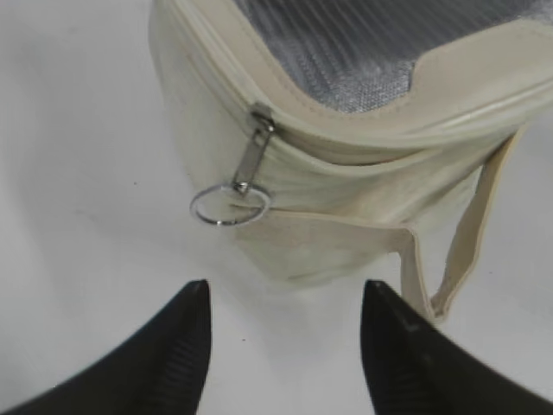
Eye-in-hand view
1. I'd like to know which is nearer the camera: pixel (141, 80) or pixel (157, 351).
A. pixel (141, 80)
B. pixel (157, 351)
B
2. I'd like to know which is nearer the camera: pixel (168, 318) or pixel (265, 282).
A. pixel (265, 282)
B. pixel (168, 318)
B
3. I'd like to know which is nearer the camera: pixel (147, 117) or pixel (134, 14).
A. pixel (134, 14)
B. pixel (147, 117)
B
4. What is the depth value of pixel (130, 283)?
A. 24.7 cm
B. 47.3 cm
C. 12.9 cm
A
